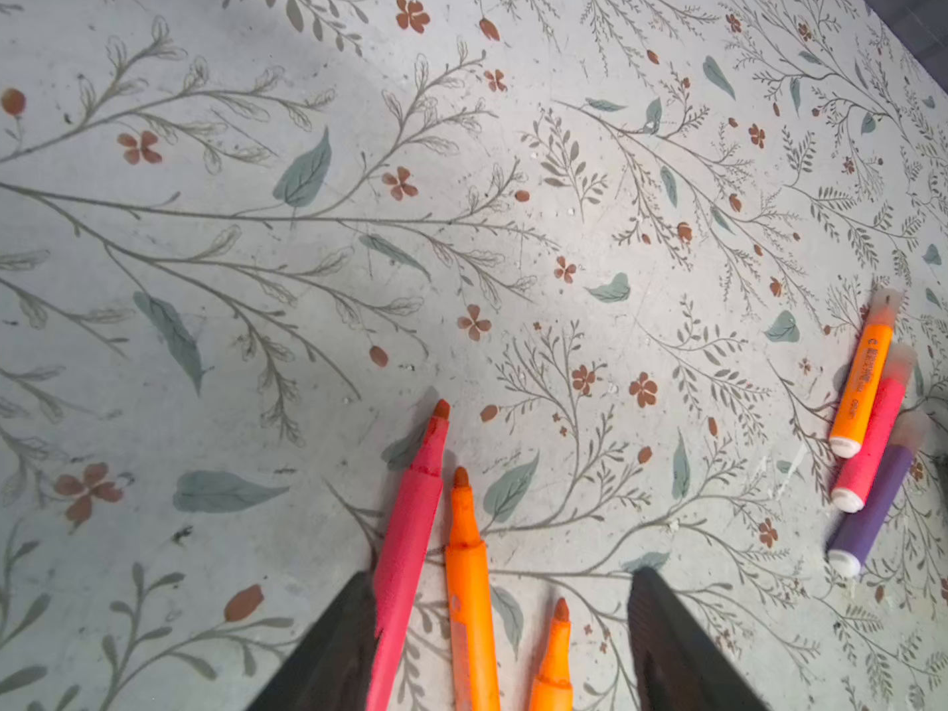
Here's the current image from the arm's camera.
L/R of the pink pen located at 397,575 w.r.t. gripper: left
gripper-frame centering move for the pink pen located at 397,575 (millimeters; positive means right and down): [-33, 43]
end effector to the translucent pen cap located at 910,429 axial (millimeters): 175
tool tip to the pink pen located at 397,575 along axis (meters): 0.038
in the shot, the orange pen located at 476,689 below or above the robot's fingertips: below
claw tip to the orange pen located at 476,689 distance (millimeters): 83
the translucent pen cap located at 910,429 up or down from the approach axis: down
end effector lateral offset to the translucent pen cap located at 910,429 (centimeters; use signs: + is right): 27.3
